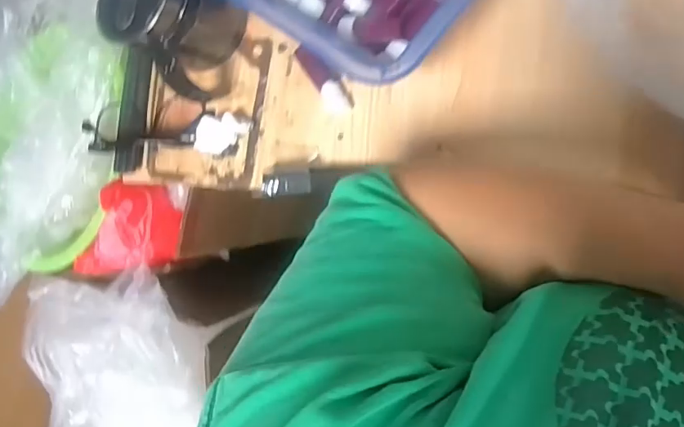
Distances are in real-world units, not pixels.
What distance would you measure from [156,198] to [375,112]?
264 mm

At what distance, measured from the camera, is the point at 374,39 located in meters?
0.396

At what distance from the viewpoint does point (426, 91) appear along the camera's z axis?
0.427m

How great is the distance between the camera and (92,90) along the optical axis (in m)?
0.530

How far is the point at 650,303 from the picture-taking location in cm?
20.1

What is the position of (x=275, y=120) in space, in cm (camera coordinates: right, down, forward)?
(-6.3, -8.9, 46.8)

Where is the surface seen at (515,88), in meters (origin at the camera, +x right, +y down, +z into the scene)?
(0.145, -0.114, 0.410)

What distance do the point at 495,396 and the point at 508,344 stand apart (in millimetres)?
26

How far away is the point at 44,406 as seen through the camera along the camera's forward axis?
0.825 m

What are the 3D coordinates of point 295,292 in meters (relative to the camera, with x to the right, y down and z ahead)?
(-0.022, 0.036, 0.233)

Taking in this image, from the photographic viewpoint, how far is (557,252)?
0.763 ft

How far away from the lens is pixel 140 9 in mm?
361

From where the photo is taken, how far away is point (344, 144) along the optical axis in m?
0.450

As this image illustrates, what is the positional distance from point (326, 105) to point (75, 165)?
0.317 m

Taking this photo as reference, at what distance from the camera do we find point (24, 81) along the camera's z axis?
23.18 inches
